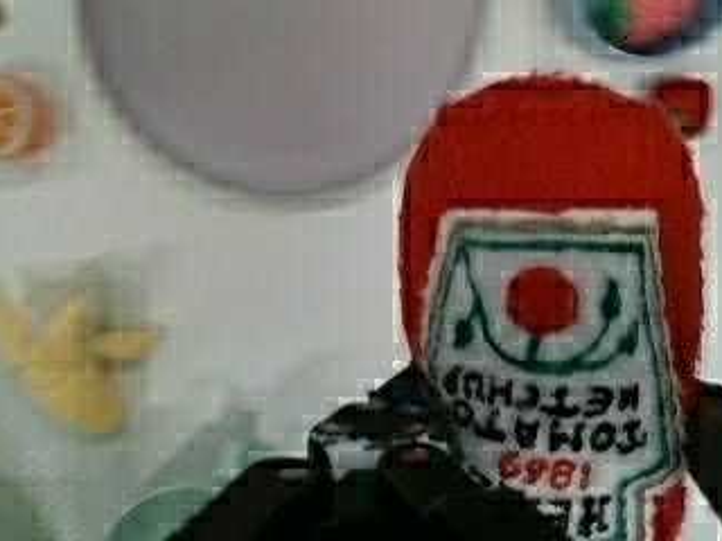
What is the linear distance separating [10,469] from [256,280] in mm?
204

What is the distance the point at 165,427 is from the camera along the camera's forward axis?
0.47 meters

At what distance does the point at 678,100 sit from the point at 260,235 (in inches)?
11.42

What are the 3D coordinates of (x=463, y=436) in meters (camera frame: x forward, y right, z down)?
(0.132, 0.019, 0.032)

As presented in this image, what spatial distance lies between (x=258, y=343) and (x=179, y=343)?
53mm

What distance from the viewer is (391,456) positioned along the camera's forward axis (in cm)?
11.0

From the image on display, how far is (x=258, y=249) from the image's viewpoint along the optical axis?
47.3cm

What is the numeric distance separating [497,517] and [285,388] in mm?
388

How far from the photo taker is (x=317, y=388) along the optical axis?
1.512 ft

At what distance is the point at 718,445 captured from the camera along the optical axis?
13.2 cm

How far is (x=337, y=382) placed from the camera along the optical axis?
460 mm

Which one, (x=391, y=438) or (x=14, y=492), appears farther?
(x=14, y=492)

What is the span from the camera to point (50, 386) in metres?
0.48

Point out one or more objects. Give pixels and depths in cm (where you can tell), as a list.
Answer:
- blue bowl [650,21]
- peeled banana [64,357]: 48.1 cm
- ketchup [549,327]
- grey plate [285,77]

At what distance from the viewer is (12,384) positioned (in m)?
0.49

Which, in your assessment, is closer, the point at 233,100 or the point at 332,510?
the point at 332,510

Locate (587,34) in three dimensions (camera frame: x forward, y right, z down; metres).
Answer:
(0.446, 0.148, -0.155)
